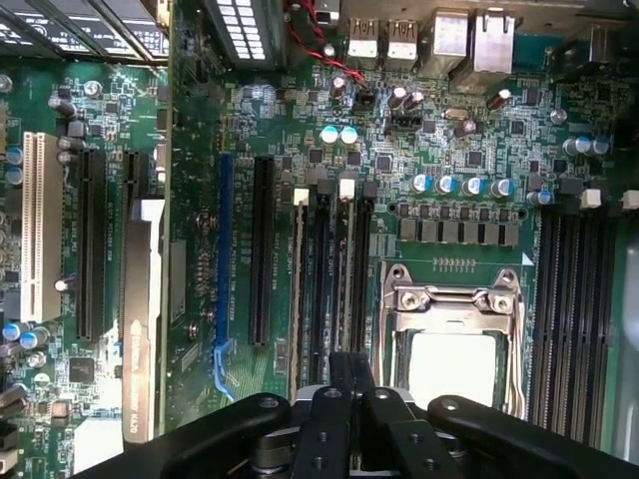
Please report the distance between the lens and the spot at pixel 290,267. about 7.6 inches
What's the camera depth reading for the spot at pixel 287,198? about 7.6 inches
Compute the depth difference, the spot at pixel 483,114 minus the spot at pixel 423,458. about 4.7 inches
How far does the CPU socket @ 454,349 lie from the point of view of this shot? about 7.5 inches
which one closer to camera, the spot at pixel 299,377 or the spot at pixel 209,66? the spot at pixel 209,66
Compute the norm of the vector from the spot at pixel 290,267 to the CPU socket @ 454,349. about 3.5 inches
